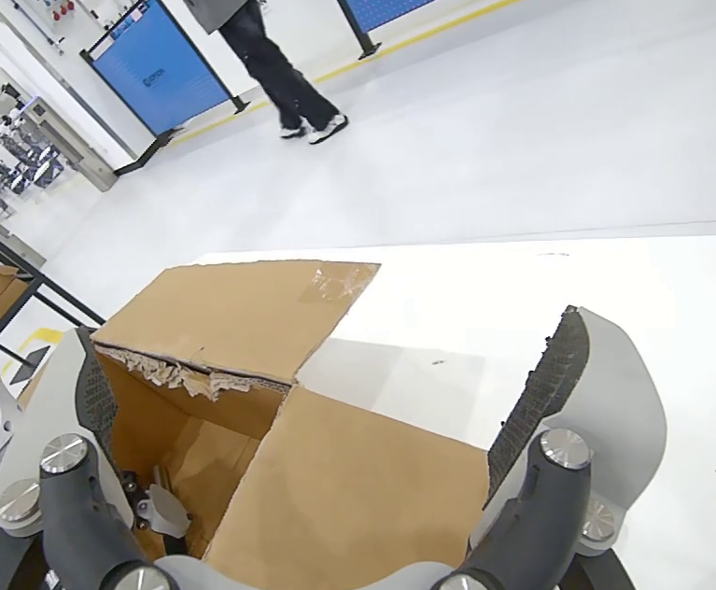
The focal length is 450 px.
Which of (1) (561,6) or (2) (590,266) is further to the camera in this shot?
(1) (561,6)

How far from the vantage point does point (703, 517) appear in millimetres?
272

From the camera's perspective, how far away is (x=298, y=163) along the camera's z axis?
2.454 meters

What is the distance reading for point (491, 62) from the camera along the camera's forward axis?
6.936 ft

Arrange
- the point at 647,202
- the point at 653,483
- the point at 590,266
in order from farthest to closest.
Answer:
the point at 647,202 → the point at 590,266 → the point at 653,483

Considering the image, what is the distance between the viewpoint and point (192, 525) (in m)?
0.431

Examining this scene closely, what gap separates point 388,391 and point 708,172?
120.8 centimetres

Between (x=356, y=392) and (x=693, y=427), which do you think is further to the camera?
(x=356, y=392)

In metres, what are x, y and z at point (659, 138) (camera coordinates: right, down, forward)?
(0.851, -0.443, 1.320)

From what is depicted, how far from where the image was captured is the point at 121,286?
254.2 cm

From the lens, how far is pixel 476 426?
373mm

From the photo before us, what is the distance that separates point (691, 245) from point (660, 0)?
1973 mm

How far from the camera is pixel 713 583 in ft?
0.821

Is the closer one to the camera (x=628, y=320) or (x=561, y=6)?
(x=628, y=320)

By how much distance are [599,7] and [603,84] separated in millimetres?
625

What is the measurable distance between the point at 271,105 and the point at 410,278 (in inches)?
129.65

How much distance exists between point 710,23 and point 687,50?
0.161 m

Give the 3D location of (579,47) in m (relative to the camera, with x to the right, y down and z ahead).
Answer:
(0.869, -0.987, 1.832)

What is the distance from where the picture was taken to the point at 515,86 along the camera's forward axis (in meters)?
1.871

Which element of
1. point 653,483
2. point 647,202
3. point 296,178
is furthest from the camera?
point 296,178

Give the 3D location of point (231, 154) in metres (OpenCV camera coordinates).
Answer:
(-0.948, -0.973, 3.102)

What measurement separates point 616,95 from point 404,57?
1492mm

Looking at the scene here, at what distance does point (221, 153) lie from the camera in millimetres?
3235
